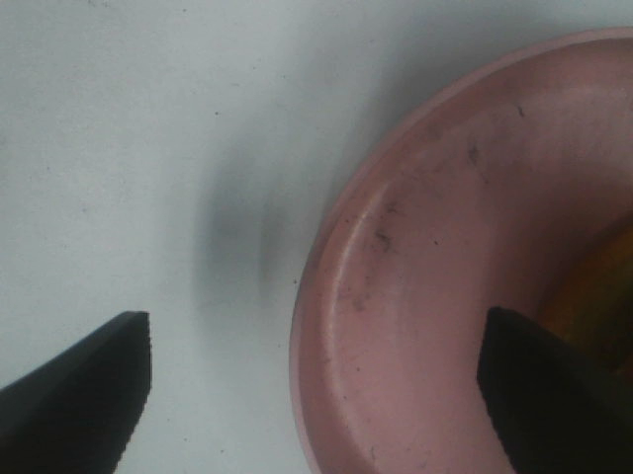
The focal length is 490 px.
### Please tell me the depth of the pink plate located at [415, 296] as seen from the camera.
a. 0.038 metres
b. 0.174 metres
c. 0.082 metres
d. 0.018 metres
b

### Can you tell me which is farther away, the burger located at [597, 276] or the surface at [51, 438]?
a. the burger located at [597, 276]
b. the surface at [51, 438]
a

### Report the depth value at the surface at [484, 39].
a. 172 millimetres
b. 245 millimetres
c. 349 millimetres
a

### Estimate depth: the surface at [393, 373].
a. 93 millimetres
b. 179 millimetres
b

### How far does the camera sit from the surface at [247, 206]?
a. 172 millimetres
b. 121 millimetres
a

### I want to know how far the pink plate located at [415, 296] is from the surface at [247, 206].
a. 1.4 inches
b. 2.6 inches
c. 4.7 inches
b

